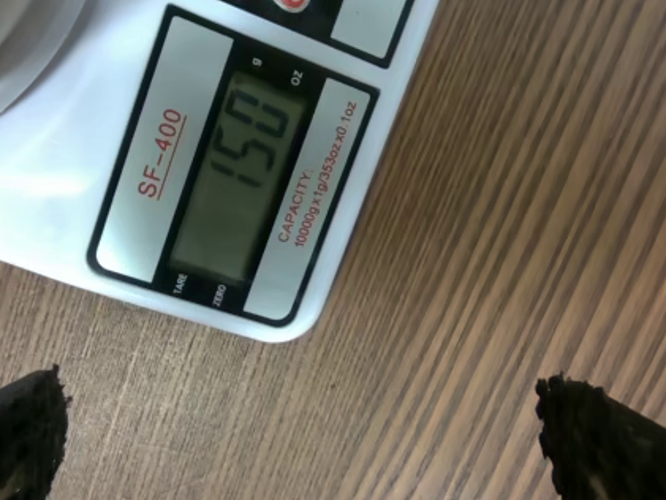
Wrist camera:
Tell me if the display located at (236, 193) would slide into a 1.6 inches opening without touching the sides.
Yes.
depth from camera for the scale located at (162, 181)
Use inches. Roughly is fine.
5 inches.
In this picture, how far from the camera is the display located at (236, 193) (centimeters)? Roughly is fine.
13 centimeters.
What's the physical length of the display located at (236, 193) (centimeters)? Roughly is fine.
5 centimeters.
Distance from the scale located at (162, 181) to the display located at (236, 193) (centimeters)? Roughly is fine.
2 centimeters.
